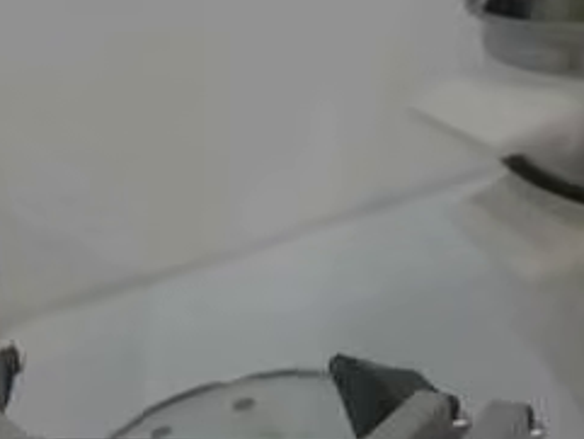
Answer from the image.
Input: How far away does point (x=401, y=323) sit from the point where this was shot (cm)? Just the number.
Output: 56.4
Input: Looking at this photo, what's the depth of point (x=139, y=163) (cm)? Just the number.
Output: 69.0
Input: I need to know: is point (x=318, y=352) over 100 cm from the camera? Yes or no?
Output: no
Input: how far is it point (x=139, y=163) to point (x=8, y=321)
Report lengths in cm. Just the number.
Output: 20.3
